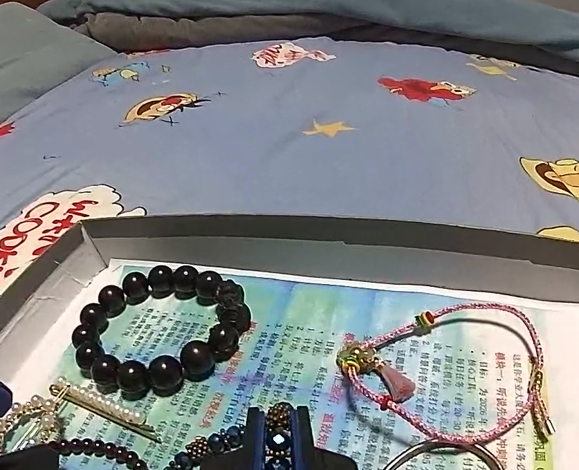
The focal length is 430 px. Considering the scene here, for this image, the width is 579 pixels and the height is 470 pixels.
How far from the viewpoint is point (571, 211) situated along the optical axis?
0.263m

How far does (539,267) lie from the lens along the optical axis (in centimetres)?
17.4

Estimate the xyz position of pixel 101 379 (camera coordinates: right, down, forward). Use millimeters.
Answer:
(-82, 60, 164)

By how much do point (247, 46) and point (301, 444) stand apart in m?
0.853

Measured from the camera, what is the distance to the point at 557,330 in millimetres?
164

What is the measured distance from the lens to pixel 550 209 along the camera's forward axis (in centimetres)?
26.6

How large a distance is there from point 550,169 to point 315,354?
11.27 inches

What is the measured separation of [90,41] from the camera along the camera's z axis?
97.0 cm

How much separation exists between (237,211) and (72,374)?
5.97 inches

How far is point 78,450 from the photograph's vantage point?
13.9 centimetres

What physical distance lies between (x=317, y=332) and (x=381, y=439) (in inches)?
2.32

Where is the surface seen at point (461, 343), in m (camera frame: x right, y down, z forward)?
(0.074, 0.044, 0.167)

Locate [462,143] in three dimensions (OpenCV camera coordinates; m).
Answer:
(0.159, -0.090, 0.369)

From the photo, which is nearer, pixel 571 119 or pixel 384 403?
pixel 384 403

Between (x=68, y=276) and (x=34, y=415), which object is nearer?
(x=34, y=415)

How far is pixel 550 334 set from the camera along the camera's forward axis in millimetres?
163

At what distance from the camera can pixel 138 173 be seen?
14.12 inches

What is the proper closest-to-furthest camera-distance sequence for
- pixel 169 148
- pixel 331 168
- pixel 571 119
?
pixel 331 168 < pixel 169 148 < pixel 571 119

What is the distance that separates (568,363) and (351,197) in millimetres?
178

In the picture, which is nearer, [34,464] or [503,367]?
[34,464]

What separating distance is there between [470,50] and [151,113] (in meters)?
0.680

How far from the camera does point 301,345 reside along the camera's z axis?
178 mm

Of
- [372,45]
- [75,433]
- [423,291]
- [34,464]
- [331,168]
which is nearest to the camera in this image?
[34,464]
